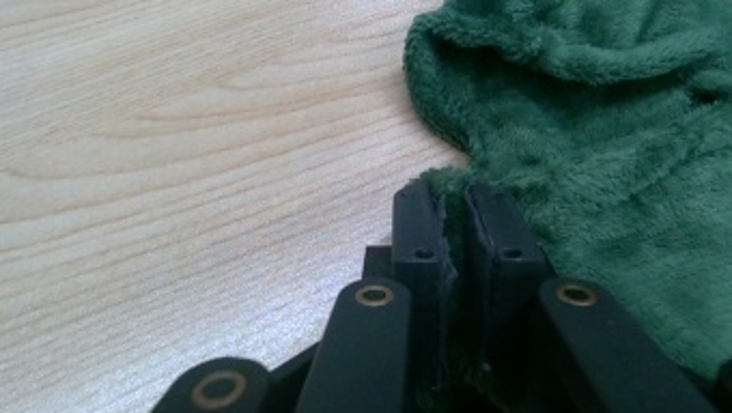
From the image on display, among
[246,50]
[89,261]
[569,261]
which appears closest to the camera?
[569,261]

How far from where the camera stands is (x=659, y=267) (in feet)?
0.274

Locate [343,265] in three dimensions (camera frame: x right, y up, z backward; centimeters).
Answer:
(-0.5, -1.4, -11.0)

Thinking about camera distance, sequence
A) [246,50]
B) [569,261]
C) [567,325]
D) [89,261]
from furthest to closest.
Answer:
[246,50], [89,261], [569,261], [567,325]

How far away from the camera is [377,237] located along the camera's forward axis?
0.368 ft

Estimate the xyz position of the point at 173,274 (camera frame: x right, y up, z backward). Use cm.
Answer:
(-4.3, -1.5, -10.8)

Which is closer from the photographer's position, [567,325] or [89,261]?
[567,325]

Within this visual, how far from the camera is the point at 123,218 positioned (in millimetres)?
112

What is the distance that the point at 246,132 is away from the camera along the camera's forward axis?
12.2 cm

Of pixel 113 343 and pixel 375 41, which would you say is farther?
pixel 375 41

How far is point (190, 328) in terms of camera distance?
104mm

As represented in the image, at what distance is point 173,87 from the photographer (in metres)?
0.126

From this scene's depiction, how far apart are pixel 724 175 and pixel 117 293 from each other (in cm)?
13.1

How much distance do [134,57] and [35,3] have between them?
0.034m

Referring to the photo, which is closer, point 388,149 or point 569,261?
point 569,261

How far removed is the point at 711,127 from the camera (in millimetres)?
94

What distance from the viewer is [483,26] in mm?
100

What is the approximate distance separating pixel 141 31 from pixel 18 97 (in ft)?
0.113

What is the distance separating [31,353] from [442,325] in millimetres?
85

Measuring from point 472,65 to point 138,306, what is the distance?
0.093 meters

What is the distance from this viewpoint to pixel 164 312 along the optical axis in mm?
105

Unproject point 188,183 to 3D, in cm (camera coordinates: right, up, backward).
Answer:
(-4.3, 0.6, -11.6)

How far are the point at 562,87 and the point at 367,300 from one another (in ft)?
0.236
